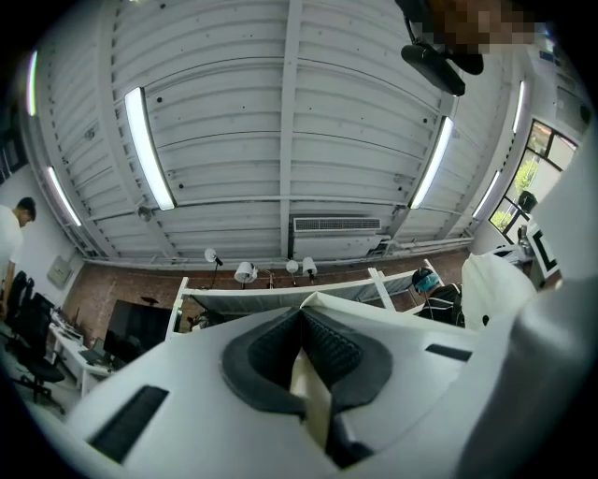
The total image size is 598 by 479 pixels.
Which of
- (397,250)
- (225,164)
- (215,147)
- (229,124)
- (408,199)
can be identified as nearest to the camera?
(229,124)

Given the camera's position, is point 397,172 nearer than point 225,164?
No

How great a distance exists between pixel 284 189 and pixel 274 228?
72.8cm

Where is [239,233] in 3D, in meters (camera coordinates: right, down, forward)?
(-0.875, -0.085, 1.981)

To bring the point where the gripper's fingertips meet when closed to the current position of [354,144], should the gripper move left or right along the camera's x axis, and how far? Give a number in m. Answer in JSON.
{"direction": "right", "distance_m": 0.588}

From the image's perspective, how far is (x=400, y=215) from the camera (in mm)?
2008

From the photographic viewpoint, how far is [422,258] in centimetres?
248.4

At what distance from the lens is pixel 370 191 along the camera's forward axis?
1744mm

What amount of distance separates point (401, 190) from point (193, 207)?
9.552 feet

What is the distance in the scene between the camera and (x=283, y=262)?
2.00 m

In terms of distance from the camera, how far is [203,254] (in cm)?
219.6

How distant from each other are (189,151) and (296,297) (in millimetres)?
1865

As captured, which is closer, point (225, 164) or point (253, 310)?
point (225, 164)

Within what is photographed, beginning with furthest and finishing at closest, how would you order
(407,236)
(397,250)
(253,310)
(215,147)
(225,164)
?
(407,236), (397,250), (253,310), (225,164), (215,147)

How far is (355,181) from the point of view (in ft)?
5.33

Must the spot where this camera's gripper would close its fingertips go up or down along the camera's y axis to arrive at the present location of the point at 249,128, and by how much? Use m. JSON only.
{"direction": "up", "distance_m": 1.093}

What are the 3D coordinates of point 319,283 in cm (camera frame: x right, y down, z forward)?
(29.1, 64.2, 200.0)

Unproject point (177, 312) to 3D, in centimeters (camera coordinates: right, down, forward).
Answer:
(-106.4, 64.9, 92.7)

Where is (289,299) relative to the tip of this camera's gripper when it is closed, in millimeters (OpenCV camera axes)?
(-110, 565, 1258)

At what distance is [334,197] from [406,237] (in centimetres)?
206.4

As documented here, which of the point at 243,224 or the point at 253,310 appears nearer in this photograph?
the point at 253,310

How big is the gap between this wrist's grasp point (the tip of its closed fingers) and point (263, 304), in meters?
1.49

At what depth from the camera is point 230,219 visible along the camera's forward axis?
1.79 metres

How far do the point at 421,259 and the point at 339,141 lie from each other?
291.0cm

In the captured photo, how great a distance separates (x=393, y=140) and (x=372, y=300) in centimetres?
208.2

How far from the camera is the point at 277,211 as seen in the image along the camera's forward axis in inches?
71.48

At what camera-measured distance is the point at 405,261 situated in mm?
2399
